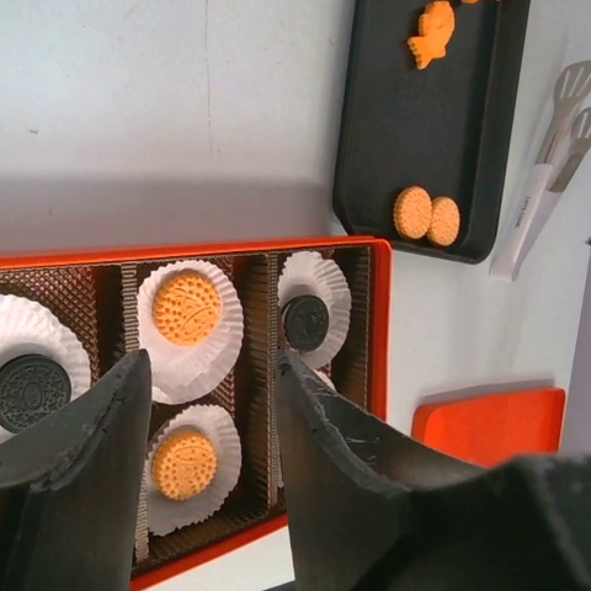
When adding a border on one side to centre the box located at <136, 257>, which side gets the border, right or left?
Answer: left
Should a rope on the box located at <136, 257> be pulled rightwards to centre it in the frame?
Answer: yes
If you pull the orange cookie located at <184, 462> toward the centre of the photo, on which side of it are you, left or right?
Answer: right
